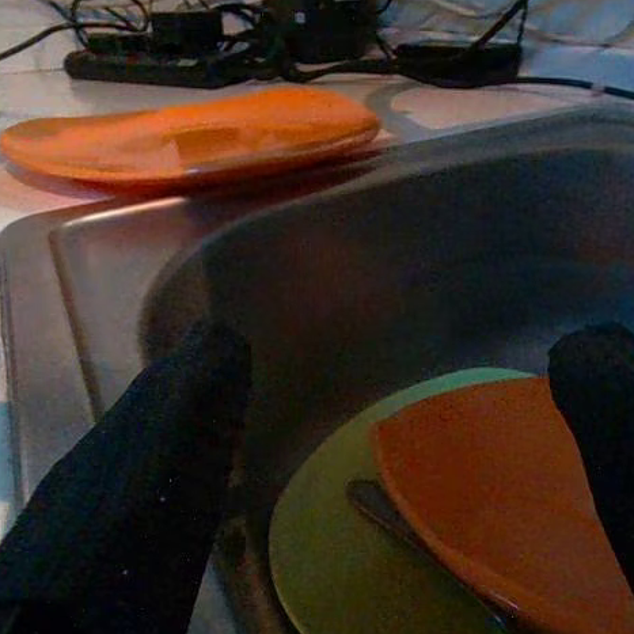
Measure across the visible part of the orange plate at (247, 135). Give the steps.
Actual span ≈ 21.7 cm
Endpoints: (15, 166), (377, 119)
Span in pixels = sqrt((377 - 15)^2 + (166 - 119)^2) = 365 px
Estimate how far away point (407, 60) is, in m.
0.56
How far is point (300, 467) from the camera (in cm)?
32.9
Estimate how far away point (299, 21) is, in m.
0.66
